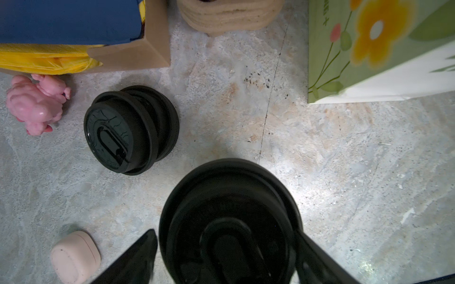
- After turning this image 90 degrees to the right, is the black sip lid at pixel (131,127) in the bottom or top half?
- top
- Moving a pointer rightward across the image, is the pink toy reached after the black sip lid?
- no
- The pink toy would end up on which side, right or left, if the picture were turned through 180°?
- right
